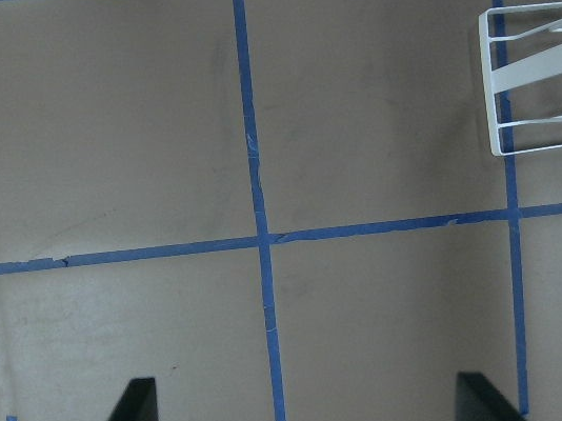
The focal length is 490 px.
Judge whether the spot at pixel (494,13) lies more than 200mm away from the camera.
Yes.
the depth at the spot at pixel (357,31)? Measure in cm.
44.5cm.
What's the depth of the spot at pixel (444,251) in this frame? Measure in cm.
46.4cm.
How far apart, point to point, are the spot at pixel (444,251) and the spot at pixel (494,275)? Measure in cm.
5.4cm.
